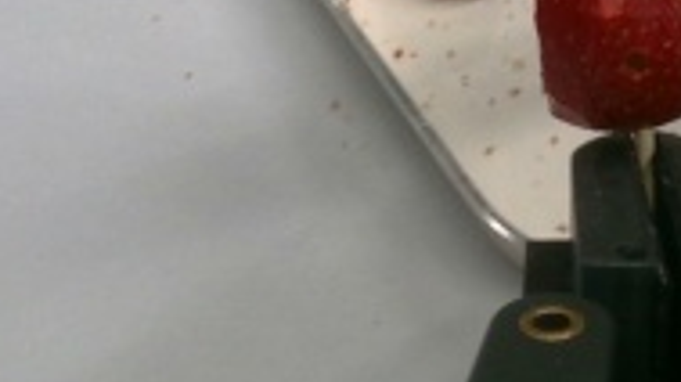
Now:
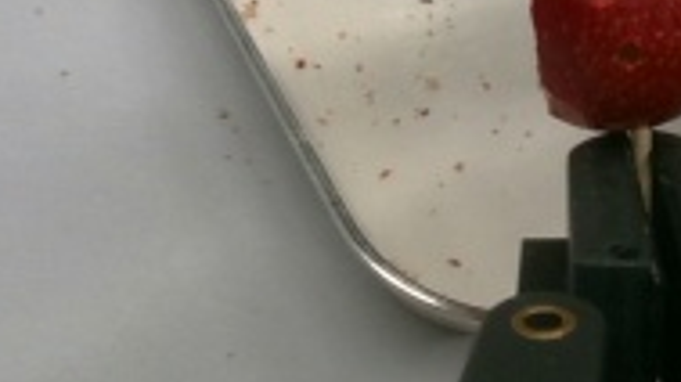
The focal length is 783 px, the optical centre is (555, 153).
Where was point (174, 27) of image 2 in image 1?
[277, 25]
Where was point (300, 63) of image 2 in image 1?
[398, 52]
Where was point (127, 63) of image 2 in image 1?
[242, 61]
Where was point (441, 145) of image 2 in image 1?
[535, 123]
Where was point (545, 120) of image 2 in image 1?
hidden
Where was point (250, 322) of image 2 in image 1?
[387, 292]
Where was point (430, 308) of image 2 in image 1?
hidden
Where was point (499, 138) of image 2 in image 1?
hidden
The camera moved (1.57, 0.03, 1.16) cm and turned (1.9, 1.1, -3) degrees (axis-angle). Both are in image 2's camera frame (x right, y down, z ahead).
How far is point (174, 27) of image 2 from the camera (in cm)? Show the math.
Same point in image 1: (277, 25)
Lens distortion: small
Without the rotation = (277, 25) rotated by (-1.9, -1.1, 3) degrees = (268, 36)
Disparity in x = 268 - 174 = 94 px
Pixels from centre = 268 - 555 = -287 px
Depth = (focal length * move right - pixels from centre * move ahead) / disparity = (783 * 1.57 - (-287) * 1.16) / 94 = (1229.31 - (-332.92)) / 94 = 1562.23 / 94 = 16.6 cm
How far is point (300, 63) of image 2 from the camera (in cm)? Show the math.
Same point in image 1: (398, 52)
Lens distortion: small
Without the rotation = (398, 52) rotated by (-1.9, -1.1, 3) degrees = (388, 69)
Disparity in x = 388 - 300 = 88 px
Pixels from centre = 388 - 555 = -167 px
Depth = (focal length * move right - pixels from centre * move ahead) / disparity = (783 * 1.57 - (-167) * 1.16) / 88 = (1229.31 - (-193.72)) / 88 = 1423.03 / 88 = 16.2 cm
